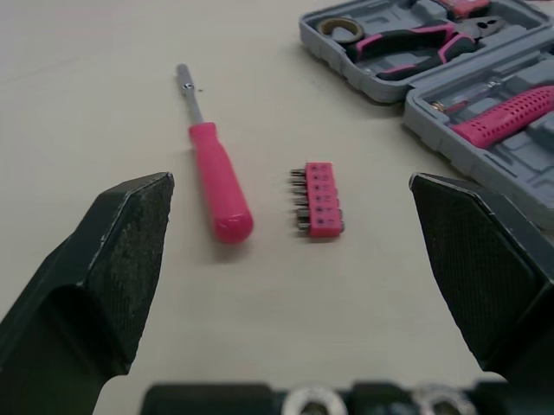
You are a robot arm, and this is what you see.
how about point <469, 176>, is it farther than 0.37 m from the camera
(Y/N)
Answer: N
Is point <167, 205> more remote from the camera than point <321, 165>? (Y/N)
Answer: N
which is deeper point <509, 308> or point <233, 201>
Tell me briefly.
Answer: Point <233, 201> is further away.
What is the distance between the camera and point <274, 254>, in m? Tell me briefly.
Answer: Maybe 0.181 m.
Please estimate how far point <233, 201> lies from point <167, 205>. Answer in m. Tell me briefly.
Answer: Somewhere around 0.090 m.
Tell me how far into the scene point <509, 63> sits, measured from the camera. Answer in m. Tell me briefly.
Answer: 0.273 m from the camera.
